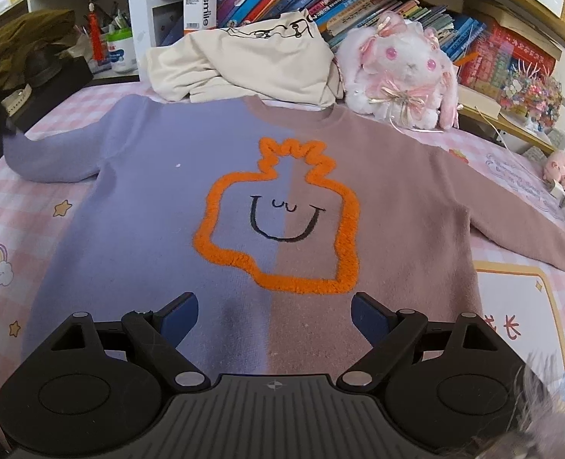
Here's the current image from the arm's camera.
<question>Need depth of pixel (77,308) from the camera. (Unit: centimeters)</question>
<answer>Approx. 17 cm.</answer>
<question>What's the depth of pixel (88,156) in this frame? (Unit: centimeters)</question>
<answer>Approx. 29 cm.</answer>
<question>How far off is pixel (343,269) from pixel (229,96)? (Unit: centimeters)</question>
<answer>Approx. 33 cm.</answer>
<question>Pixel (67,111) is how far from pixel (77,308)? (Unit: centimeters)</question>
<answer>Approx. 45 cm.</answer>
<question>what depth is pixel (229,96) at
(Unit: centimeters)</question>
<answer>Approx. 41 cm.</answer>
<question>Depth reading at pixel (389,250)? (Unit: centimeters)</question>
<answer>Approx. 24 cm.</answer>
